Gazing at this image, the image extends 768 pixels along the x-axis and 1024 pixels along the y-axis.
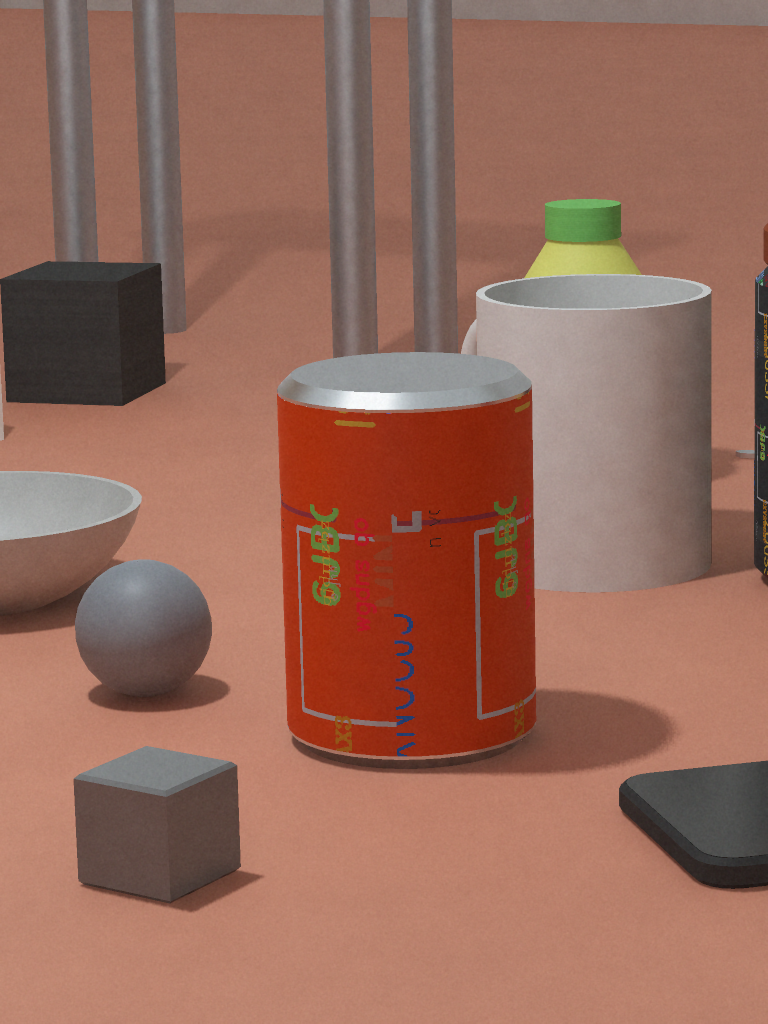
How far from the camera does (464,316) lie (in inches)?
65.52

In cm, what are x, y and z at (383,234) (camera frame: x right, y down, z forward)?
(0.0, -18.2, 199.9)

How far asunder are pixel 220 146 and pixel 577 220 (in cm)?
140.6

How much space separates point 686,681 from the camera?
957 millimetres

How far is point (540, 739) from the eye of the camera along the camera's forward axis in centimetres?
90.1

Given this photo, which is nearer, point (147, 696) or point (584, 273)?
point (147, 696)

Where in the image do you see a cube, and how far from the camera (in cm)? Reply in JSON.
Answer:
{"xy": [83, 333], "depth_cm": 142.9}

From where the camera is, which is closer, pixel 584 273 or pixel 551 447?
pixel 551 447

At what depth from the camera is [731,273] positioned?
1795mm

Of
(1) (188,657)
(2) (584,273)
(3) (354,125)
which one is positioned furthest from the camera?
(3) (354,125)

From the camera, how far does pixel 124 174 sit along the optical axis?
2.375 metres

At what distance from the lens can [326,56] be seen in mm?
1449

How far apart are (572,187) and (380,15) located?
6.562 feet

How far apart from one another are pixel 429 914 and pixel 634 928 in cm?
5.2

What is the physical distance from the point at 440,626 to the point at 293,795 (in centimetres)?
6.3

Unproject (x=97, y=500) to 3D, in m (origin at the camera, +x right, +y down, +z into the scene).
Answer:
(-0.104, -0.004, 1.108)

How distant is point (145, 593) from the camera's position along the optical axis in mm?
935

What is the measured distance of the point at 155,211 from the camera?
5.305 feet
